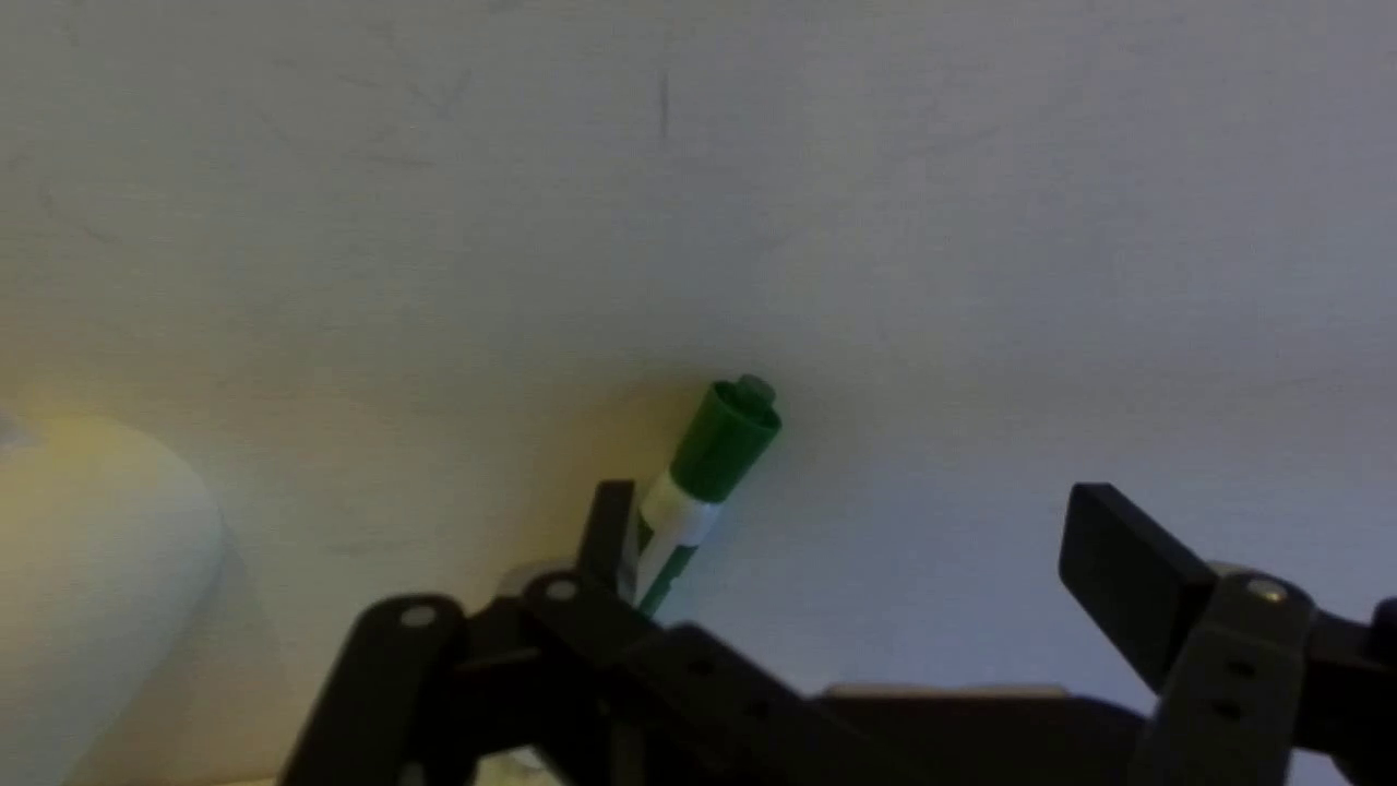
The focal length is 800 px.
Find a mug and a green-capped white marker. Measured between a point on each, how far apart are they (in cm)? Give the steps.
Mug: at (98, 590), depth ≈ 17.0 cm
Green-capped white marker: at (714, 451), depth ≈ 18.0 cm
Gap in the image plane ≈ 13.4 cm
Depth gap = 18.0 - 17.0 = 1.0 cm
Total distance = √(gap in the image plane² + depth gap²) = √(13.4² + 1.0²) = 13.4 cm
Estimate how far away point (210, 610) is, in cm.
22.5
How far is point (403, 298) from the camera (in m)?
0.185
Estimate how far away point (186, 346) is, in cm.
19.3
